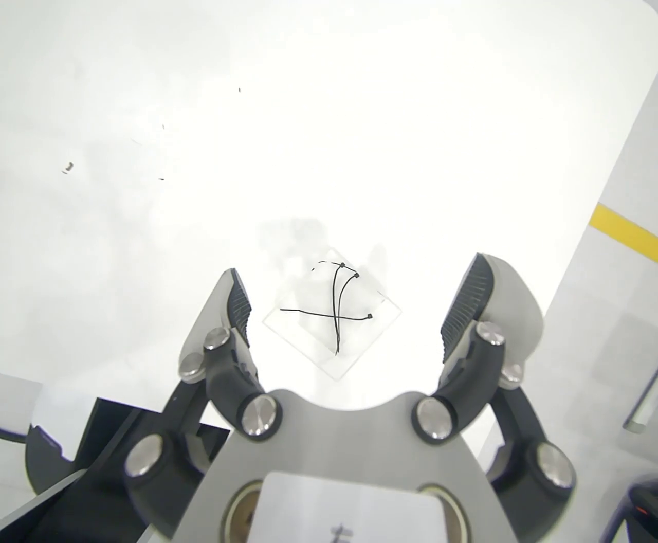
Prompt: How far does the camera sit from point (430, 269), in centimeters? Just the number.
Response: 26.0

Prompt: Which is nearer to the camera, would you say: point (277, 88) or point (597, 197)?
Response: point (277, 88)

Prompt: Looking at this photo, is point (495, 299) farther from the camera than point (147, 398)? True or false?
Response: False

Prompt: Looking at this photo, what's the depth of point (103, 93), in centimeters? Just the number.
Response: 20.4

